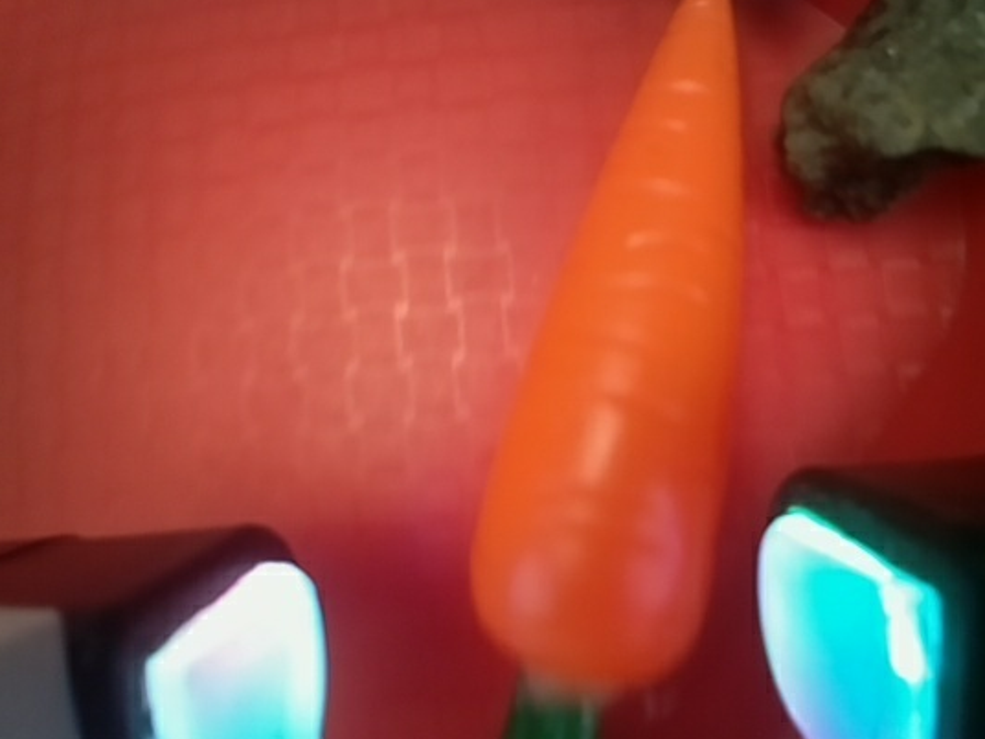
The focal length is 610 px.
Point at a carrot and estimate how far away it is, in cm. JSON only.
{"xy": [631, 361], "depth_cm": 7.2}
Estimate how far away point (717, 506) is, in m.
0.073
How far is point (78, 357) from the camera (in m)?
0.093
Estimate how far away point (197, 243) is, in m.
0.096
